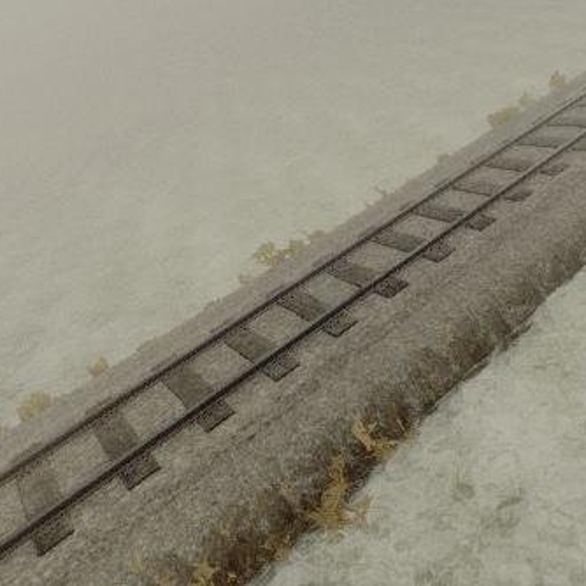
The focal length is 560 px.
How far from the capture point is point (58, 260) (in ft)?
68.2

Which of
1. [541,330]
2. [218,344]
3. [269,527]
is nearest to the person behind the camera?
[269,527]

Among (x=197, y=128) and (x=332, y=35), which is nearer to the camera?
(x=197, y=128)

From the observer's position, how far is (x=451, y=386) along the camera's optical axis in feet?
32.1

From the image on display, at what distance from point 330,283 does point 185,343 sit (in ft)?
10.9

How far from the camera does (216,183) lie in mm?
23637

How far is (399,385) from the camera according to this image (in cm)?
957

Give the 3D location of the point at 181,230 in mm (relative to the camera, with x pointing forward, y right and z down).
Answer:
(20130, -4058, -2346)

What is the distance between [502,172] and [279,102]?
21573mm

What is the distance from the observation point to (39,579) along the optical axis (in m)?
8.21

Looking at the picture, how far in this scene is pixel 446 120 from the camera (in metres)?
22.4

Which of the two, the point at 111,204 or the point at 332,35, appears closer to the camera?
the point at 111,204

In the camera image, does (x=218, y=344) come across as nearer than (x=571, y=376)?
No

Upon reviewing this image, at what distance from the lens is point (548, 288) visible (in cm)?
1094

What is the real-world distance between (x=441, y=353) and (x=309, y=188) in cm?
1178

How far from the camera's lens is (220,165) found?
25623 mm

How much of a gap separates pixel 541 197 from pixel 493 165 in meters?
2.23

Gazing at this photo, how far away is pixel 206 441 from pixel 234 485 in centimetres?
96

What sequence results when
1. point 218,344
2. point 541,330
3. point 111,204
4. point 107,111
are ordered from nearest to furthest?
point 541,330, point 218,344, point 111,204, point 107,111

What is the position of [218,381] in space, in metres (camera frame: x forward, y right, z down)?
(10.53, -1.37, 1.53)

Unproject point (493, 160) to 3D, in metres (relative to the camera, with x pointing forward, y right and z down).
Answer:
(14.72, 5.35, -3.59)
